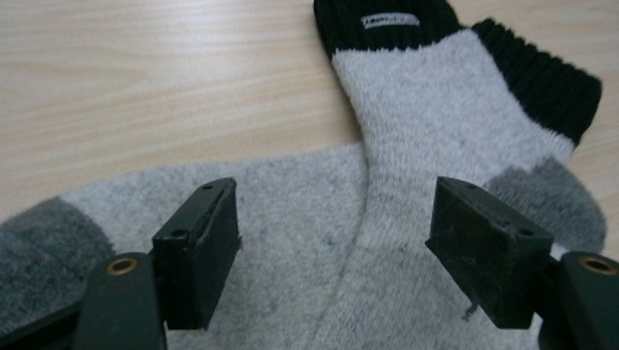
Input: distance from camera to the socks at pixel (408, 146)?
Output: 16.1 centimeters.
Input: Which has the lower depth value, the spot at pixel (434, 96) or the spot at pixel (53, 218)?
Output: The spot at pixel (53, 218).
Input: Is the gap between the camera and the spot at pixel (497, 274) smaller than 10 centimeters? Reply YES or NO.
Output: YES.
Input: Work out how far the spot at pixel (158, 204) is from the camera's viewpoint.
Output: 13.0 centimeters.
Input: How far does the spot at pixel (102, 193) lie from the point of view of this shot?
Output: 13.2 centimeters.
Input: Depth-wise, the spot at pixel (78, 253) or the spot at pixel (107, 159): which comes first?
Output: The spot at pixel (78, 253).
